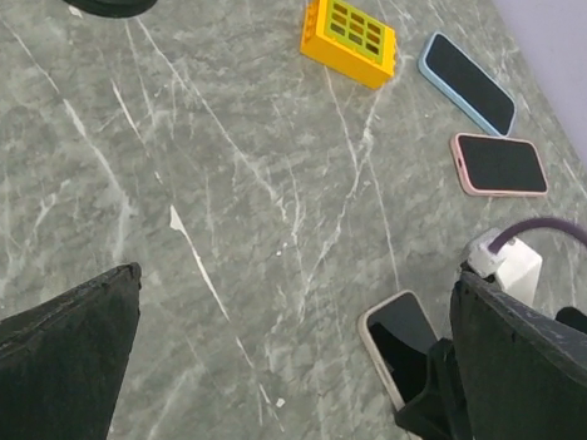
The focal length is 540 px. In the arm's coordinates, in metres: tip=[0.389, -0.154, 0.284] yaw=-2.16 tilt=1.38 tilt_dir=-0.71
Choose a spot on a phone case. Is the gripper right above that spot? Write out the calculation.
Phone case: at (366, 341)
Going straight down, the gripper lands at: (104, 395)
Error right in the picture ≈ 0.213 m
Error up in the picture ≈ 0.063 m
Picture right, in the arm's axes = (cos(yaw), sin(yaw)) = (cos(-2.16), sin(-2.16)) = (-0.556, -0.831)
Picture up, in the arm's axes = (-sin(yaw), cos(yaw)) = (0.831, -0.556)
Move = error right · picture right + error up · picture up = 0.213 · (-0.556, -0.831) + 0.063 · (0.831, -0.556) = (-0.066, -0.212) m
Target = tip + move = (0.389, -0.154) + (-0.066, -0.212) = (0.323, -0.366) m
Length of the move = √((-0.066)² + (-0.212)²) = 0.222 m
Lined up (within 0.02 m)? 0.222 ≥ 0.02, so no
